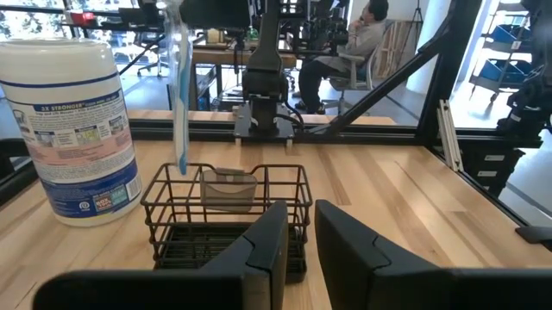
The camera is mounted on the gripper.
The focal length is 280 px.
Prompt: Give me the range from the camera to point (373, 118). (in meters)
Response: Approximately 0.748 m

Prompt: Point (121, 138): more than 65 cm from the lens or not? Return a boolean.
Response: False

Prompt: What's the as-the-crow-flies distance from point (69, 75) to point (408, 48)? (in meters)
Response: Approximately 4.507 m

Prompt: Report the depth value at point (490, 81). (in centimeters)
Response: Approximately 360.4 cm

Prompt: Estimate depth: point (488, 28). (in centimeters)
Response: Approximately 354.1 cm

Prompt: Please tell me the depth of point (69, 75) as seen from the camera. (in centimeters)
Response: Approximately 27.0 cm

